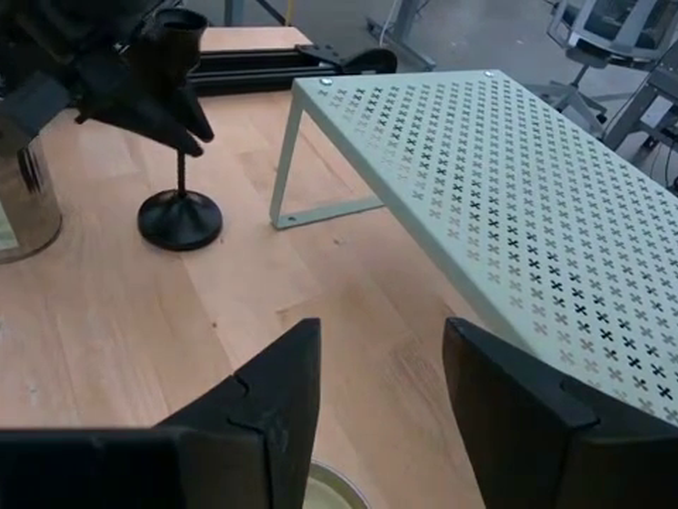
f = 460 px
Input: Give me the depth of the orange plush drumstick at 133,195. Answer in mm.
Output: Not found
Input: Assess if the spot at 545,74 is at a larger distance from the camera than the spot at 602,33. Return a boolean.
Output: True
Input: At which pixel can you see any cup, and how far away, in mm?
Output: 181,64, 273 mm
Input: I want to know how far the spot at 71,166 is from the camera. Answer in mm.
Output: About 402 mm
